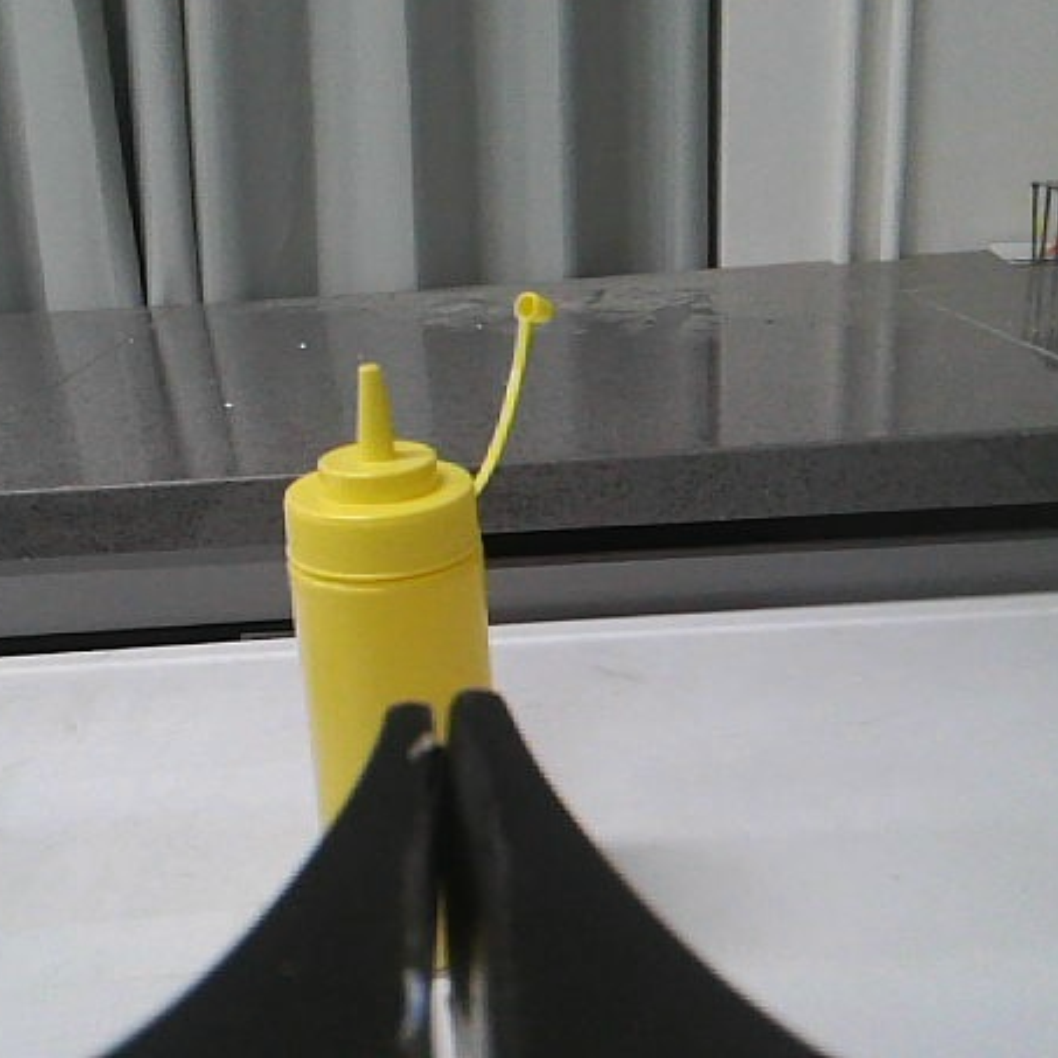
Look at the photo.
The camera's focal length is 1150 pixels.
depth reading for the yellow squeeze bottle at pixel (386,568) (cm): 33.8
